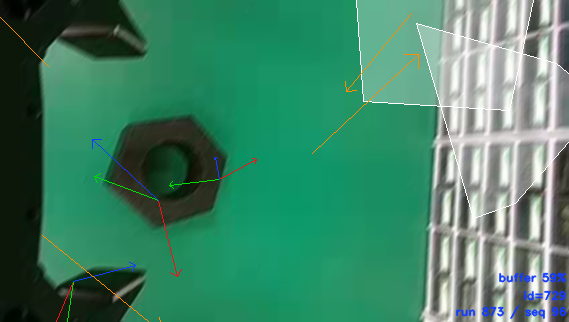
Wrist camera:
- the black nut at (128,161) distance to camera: 22.7 cm.
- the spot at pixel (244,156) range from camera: 33.8 cm.
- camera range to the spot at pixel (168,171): 28.5 cm.
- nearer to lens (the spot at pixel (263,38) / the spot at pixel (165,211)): The spot at pixel (165,211).
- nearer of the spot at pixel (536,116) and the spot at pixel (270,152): The spot at pixel (270,152).
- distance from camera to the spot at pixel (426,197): 55.3 cm.
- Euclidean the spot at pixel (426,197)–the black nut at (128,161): 51.5 cm.
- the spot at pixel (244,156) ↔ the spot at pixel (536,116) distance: 44.8 cm.
